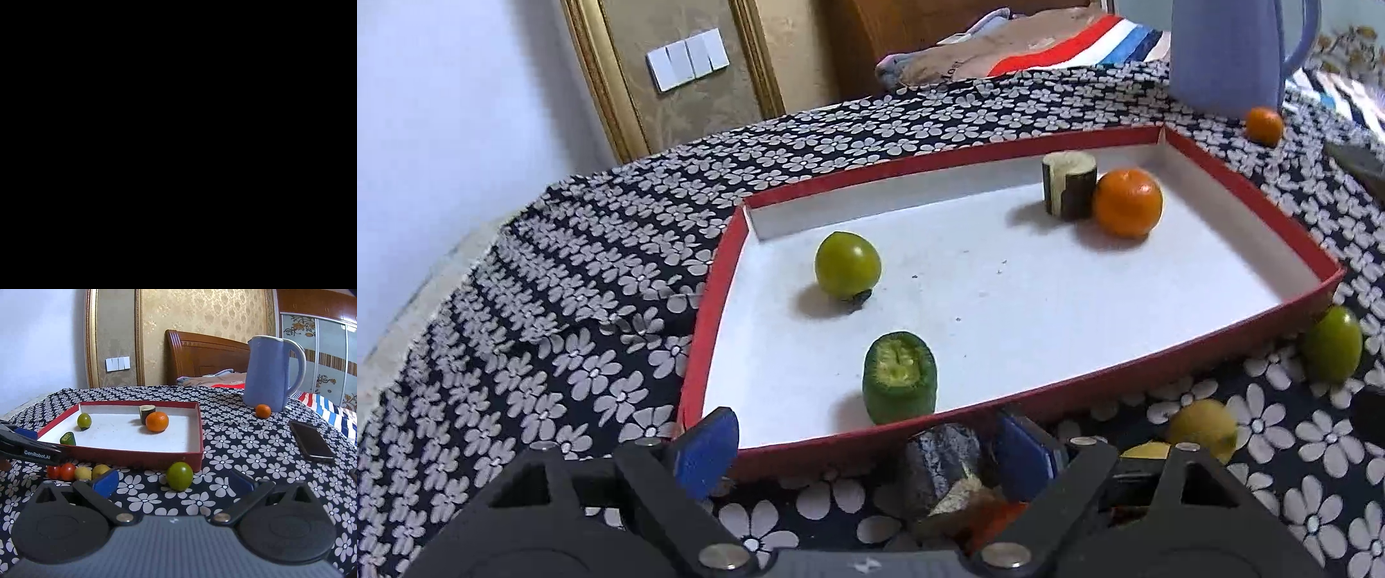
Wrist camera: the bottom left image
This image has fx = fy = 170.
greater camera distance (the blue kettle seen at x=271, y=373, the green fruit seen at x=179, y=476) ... the blue kettle
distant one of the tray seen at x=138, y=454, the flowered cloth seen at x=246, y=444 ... the flowered cloth
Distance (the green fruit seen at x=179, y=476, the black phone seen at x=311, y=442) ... 28.7 cm
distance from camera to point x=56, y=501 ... 5.7 cm
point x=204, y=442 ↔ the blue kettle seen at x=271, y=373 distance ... 32.0 cm
